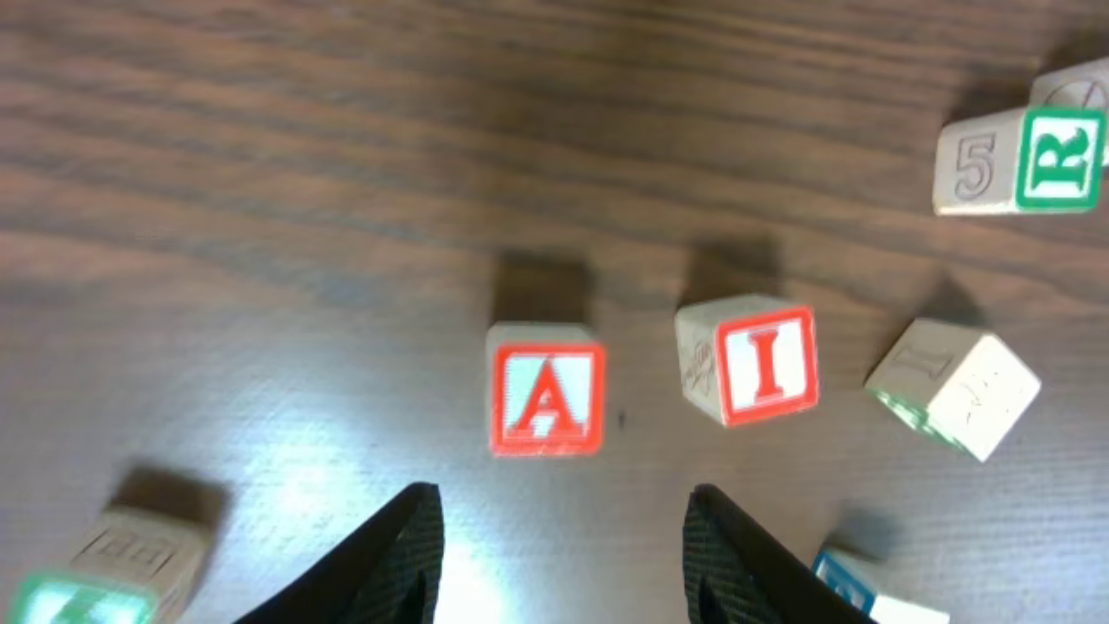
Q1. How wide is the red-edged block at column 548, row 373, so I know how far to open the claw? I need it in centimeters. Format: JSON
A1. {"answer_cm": 2.9}

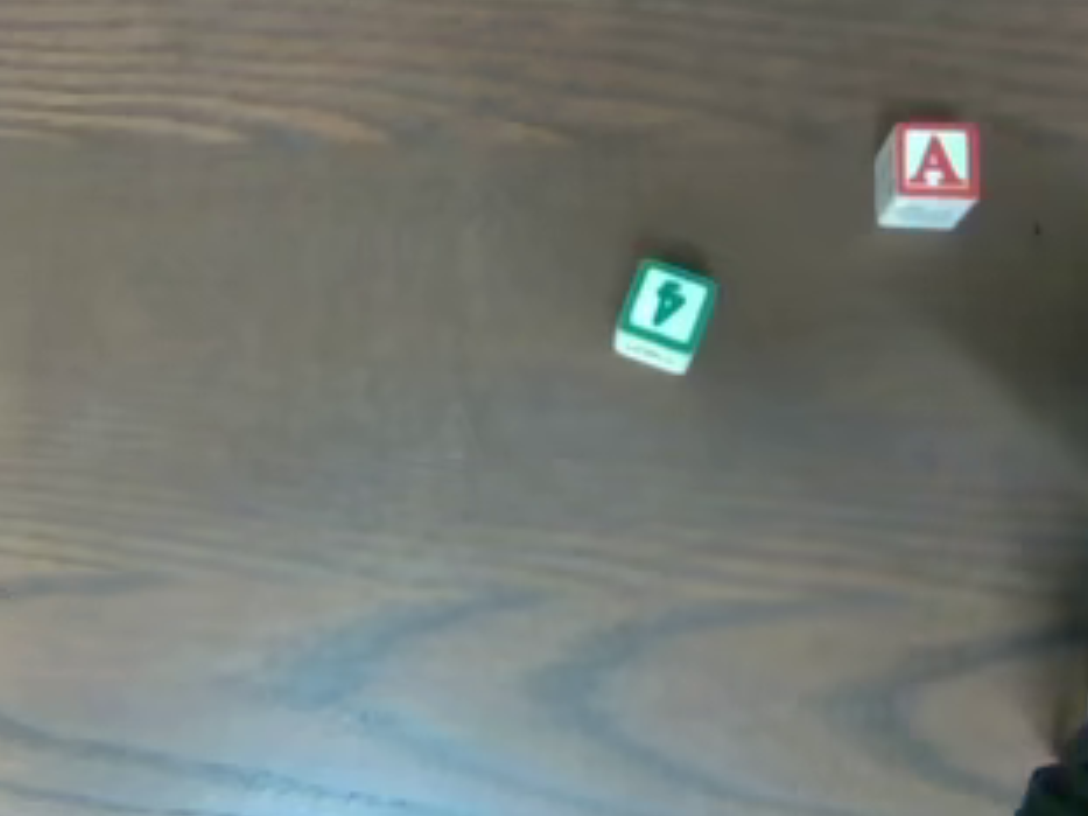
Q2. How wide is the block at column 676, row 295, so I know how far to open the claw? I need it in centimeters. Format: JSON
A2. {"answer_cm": 3.1}

